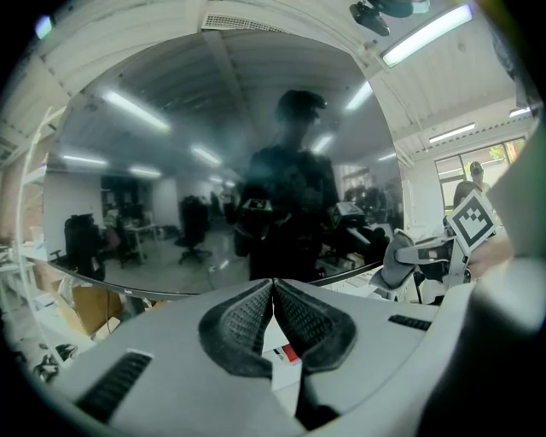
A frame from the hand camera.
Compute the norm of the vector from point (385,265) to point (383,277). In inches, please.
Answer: 1.3 in
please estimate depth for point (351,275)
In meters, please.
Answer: 0.231 m
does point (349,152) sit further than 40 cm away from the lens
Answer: No
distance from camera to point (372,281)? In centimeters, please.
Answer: 23.4 cm
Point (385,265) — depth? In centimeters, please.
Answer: 20.8 cm
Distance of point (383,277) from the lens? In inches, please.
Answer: 8.4 in
